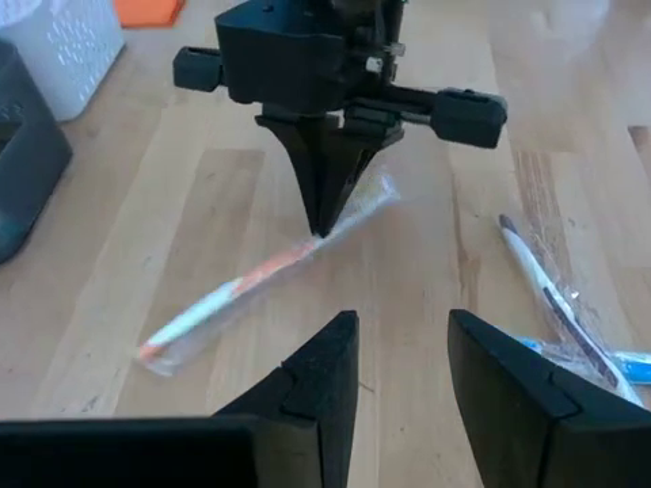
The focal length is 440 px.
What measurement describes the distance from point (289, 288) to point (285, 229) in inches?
1.76

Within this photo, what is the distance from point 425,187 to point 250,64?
6.31 inches

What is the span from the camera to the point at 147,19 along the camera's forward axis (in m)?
0.459

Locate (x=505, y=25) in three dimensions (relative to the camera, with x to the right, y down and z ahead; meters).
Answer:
(0.176, -0.214, 0.416)

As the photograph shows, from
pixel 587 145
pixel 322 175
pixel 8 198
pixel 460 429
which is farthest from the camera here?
pixel 587 145

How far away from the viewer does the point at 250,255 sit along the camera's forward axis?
0.941 feet

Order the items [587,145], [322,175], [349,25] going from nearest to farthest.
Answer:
[349,25] → [322,175] → [587,145]

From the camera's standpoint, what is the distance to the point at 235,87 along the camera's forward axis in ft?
0.652

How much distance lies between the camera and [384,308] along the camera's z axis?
0.256 metres

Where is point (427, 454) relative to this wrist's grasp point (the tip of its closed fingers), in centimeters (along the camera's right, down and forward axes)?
(3.1, 8.3, 10.1)

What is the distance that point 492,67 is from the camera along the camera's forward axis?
0.379 metres

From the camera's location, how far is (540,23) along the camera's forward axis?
41.3 cm

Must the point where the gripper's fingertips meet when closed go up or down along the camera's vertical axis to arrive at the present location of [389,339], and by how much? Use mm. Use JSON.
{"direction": "down", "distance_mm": 34}

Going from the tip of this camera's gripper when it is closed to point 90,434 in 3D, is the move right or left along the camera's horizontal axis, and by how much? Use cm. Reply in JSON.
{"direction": "left", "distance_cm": 3.8}

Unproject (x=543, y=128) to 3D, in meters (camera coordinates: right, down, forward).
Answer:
(0.170, -0.091, 0.330)

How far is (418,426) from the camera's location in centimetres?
21.7

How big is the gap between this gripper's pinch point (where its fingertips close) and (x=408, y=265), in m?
0.167

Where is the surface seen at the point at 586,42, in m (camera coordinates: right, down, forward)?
(0.244, -0.188, 0.390)

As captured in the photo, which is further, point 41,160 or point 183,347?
point 41,160

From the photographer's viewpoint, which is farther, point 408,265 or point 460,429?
point 408,265

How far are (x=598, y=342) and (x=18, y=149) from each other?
1.222 feet

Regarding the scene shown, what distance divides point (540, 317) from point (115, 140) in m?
0.337

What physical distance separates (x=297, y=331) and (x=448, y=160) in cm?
16.8

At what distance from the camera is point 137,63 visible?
1.384ft

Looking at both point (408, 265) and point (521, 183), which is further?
point (521, 183)

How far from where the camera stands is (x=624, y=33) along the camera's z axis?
1.296 feet

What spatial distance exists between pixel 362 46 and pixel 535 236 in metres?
0.165
